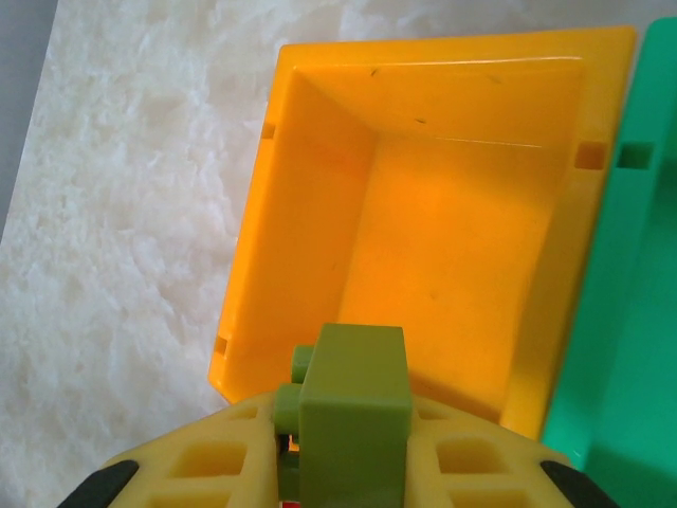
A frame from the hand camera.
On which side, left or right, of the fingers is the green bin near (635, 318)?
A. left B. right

B

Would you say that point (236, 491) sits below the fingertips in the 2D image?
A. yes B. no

A

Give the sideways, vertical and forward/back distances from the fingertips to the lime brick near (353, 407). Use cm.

Right by 0.2 cm / up by 1.9 cm / back by 1.7 cm

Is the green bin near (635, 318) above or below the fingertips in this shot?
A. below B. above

B

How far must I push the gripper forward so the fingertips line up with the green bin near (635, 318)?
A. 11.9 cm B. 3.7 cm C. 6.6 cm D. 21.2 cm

C

